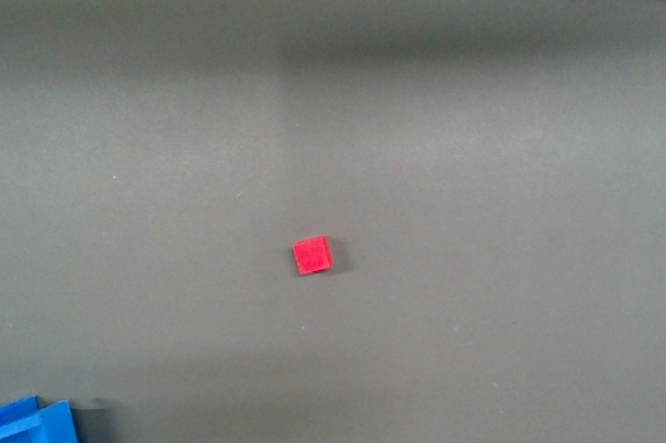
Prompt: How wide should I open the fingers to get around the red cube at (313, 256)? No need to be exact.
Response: 4 cm, roughly.

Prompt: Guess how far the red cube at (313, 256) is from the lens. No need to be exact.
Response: Looks like 59 cm.

